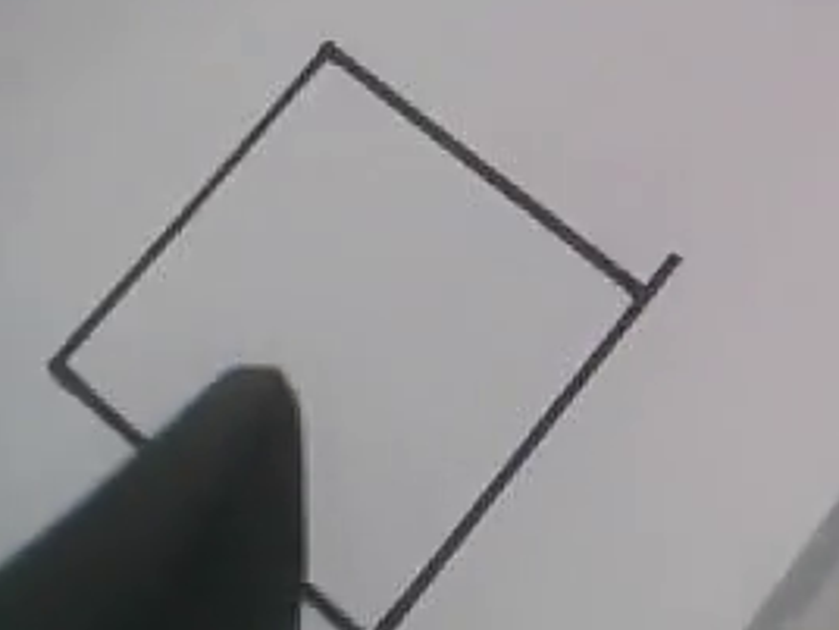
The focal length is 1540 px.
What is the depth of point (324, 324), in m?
0.298
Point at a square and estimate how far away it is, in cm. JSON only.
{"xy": [367, 330], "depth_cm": 29.7}
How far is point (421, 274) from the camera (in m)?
0.300
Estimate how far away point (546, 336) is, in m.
0.295
